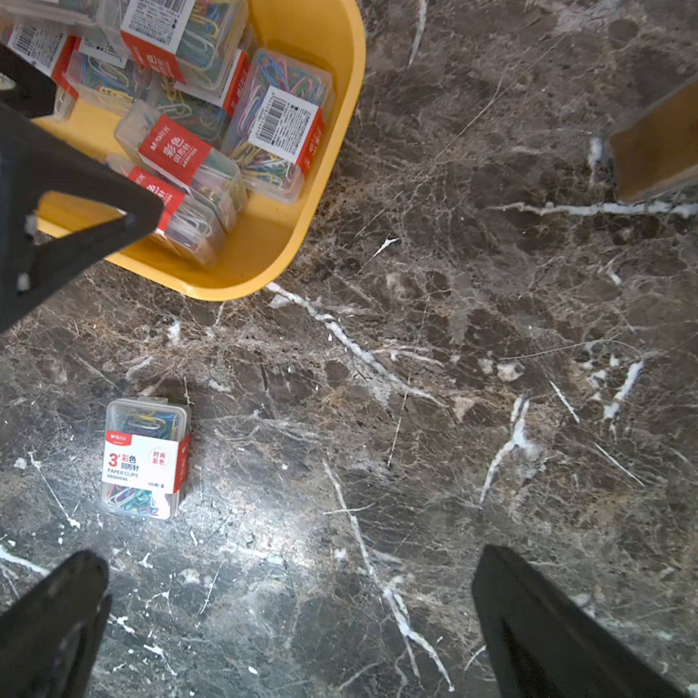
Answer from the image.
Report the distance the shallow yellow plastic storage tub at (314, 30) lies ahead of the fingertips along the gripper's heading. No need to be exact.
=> 8 inches
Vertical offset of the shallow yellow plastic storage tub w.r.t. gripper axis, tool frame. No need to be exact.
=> up by 5 inches
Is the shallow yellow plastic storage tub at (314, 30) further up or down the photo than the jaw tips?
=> up
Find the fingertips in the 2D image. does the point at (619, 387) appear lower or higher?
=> higher
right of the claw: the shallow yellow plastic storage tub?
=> yes
